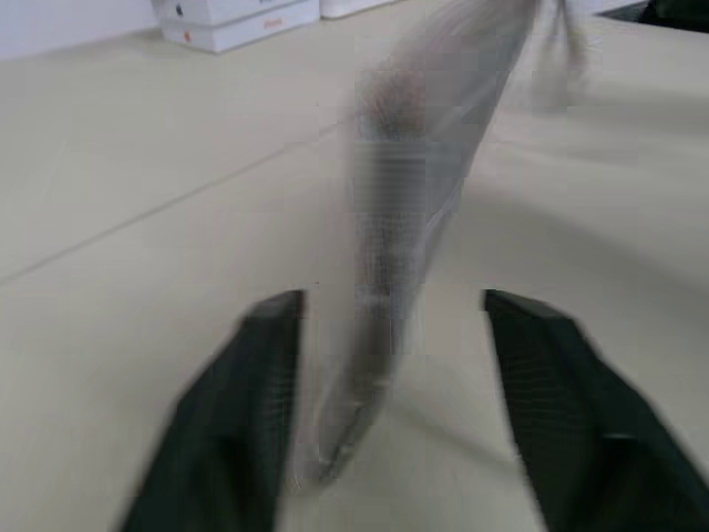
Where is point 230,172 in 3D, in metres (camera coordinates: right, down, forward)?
(-0.077, -0.060, 0.274)

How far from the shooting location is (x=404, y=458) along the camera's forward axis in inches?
3.82

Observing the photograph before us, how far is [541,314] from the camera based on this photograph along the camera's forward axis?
8.0 cm

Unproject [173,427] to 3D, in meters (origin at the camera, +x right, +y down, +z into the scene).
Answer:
(-0.028, 0.025, 0.067)

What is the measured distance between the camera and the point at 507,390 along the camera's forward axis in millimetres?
88

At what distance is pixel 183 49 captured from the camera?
48.2 cm

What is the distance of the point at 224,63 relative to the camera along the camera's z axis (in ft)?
1.454

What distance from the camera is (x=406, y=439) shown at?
0.324 ft

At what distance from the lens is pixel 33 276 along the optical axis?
0.206 meters

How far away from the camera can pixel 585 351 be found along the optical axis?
0.070 metres

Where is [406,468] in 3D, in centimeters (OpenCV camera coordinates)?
(1.1, 4.4, 9.6)

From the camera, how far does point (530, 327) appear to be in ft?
0.263
